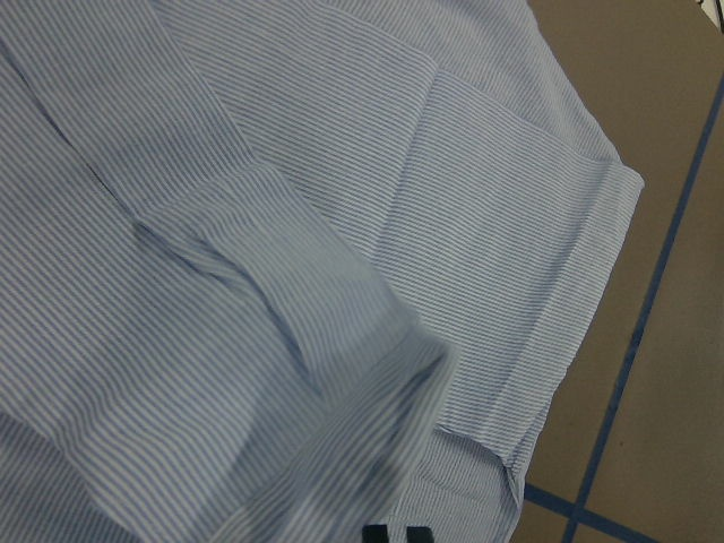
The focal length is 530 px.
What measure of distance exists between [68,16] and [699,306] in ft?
1.503

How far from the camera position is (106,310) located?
21.7 centimetres

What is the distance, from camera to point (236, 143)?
0.247m

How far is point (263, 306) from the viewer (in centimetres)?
23.2

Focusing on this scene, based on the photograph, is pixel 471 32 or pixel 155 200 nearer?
pixel 155 200

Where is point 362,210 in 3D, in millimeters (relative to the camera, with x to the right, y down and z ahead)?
(0, -34, 279)

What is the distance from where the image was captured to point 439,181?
0.981ft

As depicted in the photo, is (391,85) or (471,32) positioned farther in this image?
(471,32)

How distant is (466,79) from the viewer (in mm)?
312

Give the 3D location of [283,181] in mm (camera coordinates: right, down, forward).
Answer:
(-39, -45, 256)

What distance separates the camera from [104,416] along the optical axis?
20.3cm

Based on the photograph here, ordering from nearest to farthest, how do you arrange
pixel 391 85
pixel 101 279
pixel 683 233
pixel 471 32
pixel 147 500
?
pixel 147 500
pixel 101 279
pixel 391 85
pixel 471 32
pixel 683 233

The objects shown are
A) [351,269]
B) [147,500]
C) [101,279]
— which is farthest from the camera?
[351,269]

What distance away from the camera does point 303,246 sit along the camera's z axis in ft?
0.808

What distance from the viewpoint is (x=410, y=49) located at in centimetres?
29.0

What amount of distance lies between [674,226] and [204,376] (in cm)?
36.6

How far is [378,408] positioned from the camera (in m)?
0.208

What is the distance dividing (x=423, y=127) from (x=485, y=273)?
3.68 inches

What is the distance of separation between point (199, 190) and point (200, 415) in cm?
9.8

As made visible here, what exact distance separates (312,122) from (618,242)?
0.746ft

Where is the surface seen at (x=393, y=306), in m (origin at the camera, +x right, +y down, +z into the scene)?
(0.014, 0.015, 0.246)

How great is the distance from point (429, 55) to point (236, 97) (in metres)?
0.116
